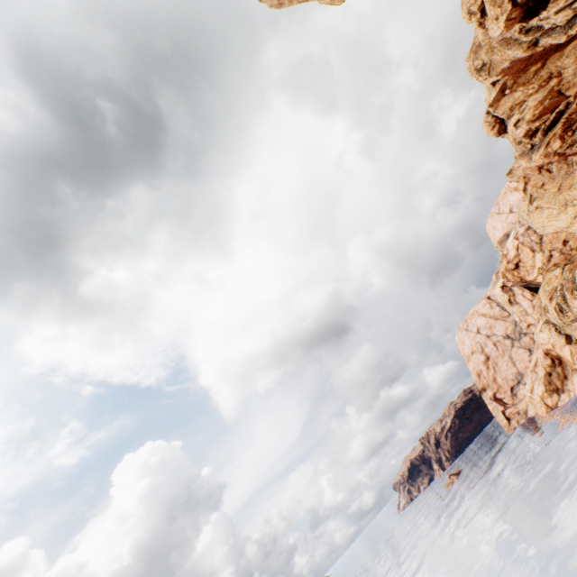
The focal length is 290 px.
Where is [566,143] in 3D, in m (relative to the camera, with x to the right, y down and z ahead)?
(34.83, -18.12, 36.12)

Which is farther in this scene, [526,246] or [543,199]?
[526,246]

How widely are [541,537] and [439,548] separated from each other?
34257 mm

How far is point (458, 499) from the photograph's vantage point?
228 feet

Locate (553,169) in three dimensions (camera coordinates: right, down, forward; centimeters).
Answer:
(3835, -1731, 4181)

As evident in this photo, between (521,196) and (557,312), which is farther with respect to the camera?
(521,196)

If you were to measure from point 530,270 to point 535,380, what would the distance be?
2406cm

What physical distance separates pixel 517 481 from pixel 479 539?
1124 centimetres

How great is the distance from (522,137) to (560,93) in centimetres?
594

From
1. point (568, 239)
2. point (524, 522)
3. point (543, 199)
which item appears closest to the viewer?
point (524, 522)

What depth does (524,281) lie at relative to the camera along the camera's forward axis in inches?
2630

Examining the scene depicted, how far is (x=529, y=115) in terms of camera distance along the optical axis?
115ft

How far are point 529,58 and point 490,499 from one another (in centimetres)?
6395

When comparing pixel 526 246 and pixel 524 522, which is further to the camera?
pixel 526 246

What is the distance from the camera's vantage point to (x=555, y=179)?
42938 mm

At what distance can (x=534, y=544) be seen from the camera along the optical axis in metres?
29.0

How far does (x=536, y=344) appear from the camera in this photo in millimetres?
64312

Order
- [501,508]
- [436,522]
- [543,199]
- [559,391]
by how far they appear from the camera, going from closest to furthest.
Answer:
[501,508], [543,199], [559,391], [436,522]

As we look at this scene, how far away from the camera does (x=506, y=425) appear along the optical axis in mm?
77500

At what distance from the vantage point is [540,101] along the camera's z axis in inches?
1313

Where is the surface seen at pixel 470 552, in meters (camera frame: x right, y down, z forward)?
(25.72, 37.33, 40.84)

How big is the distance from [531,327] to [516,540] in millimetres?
53314

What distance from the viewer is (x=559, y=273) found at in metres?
49.5
